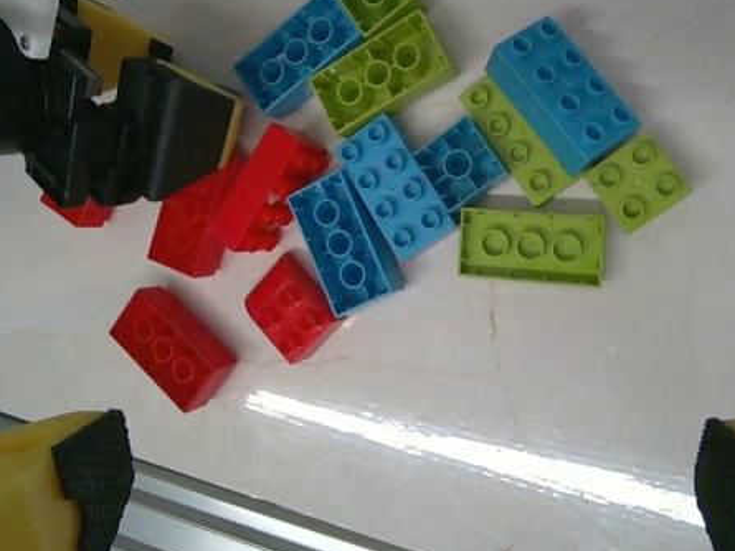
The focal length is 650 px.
For someone standing opposite the camera and facing it, is the big blue brick at pixel <537, 66> to their left or right of the lime green brick at pixel <398, 65>? Format: JSON
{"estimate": "left"}
To guard the big blue brick at pixel <537, 66> against a sideways collision with the lime green brick at pixel <398, 65>, on which side of the big blue brick at pixel <537, 66> should a bumper go, right or left? Format: JSON
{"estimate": "left"}
